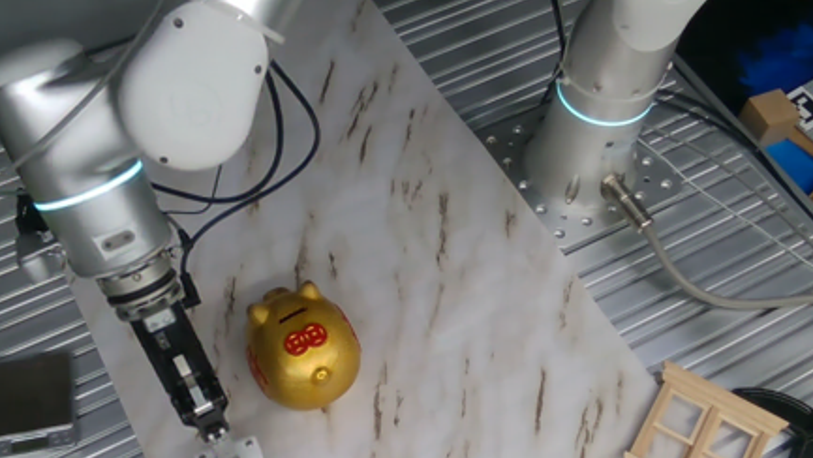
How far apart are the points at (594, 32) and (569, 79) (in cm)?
8.5
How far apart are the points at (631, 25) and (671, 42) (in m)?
0.070
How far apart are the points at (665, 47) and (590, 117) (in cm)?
12.7
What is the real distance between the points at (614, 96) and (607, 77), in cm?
3.1
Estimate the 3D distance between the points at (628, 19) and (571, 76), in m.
0.133
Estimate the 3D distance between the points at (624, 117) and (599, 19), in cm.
14.5
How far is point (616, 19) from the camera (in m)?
0.938
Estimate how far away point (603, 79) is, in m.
1.017
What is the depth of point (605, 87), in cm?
102.5
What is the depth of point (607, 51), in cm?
98.2
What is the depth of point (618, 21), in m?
0.938
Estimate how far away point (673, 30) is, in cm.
95.3
